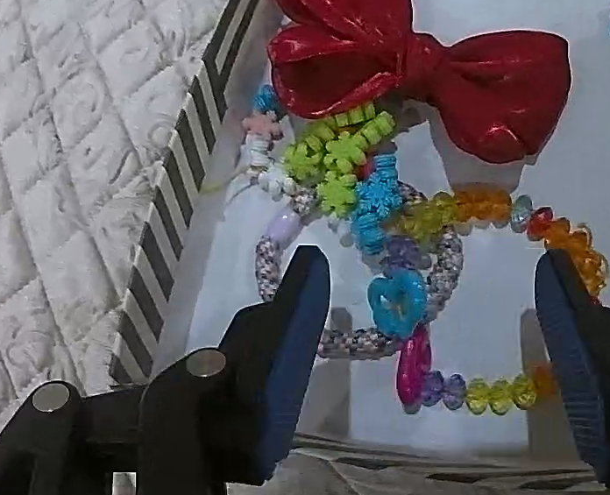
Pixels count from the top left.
the spot at pixel 432,88 camera range - 5.9 inches
distance from the spot at pixel 464,148 to the spot at pixel 606,102 - 2.4 inches
the spot at pixel 478,414 / the spot at pixel 432,88 distance - 3.8 inches
real distance the spot at pixel 492,109 to the spot at pixel 365,449 - 4.2 inches
